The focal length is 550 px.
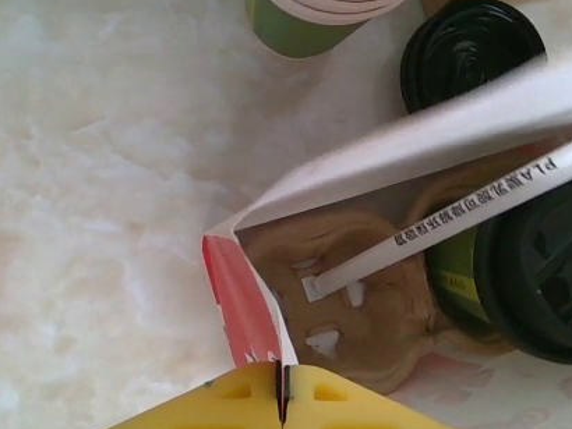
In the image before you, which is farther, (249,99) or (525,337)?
(249,99)

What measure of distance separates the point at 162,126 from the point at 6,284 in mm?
130

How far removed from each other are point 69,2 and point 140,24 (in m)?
0.044

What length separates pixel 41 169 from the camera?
321 mm

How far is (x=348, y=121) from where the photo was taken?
0.349 metres

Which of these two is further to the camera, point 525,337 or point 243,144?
point 243,144

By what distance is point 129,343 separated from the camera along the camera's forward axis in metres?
0.327

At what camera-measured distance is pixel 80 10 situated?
1.067 feet

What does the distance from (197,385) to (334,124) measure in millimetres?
181

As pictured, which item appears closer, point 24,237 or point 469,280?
point 469,280

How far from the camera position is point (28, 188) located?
32.0cm

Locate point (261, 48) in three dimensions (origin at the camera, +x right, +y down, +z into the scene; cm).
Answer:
(-1.5, -10.5, 34.0)

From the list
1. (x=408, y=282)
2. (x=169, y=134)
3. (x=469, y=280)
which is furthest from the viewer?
(x=169, y=134)

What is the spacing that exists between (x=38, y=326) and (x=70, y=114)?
0.414 feet

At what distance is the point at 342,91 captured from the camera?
349 mm

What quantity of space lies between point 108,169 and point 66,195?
0.029 meters

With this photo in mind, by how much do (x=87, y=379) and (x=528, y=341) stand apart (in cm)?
24.1

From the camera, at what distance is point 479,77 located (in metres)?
0.334

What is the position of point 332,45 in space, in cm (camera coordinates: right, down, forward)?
(2.7, -9.9, 31.6)

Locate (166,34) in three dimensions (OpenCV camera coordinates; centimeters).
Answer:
(-7.3, -11.1, 33.3)

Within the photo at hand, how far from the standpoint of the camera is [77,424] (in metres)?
0.322

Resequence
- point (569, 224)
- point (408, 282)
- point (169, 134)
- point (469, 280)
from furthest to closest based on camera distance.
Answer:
1. point (169, 134)
2. point (408, 282)
3. point (469, 280)
4. point (569, 224)

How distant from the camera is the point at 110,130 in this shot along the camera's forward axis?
1.074 feet
